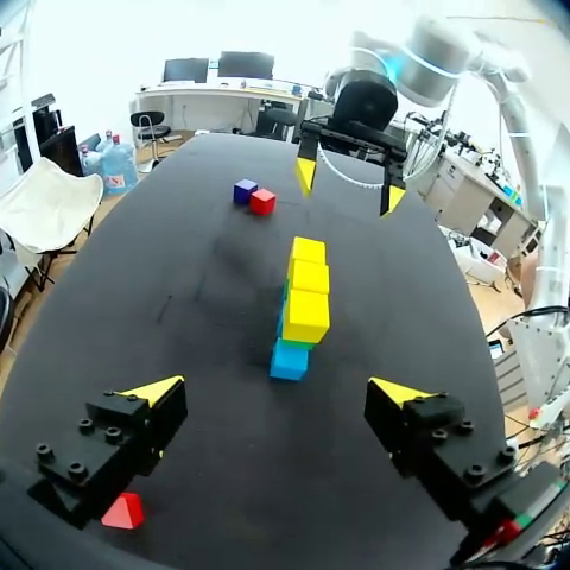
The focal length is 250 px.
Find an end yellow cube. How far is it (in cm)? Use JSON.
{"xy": [306, 249], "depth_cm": 23.0}
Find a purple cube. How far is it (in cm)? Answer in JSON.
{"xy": [246, 187], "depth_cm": 39.5}
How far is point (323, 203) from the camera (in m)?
0.460
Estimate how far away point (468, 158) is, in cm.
185.8
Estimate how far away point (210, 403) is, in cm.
21.3
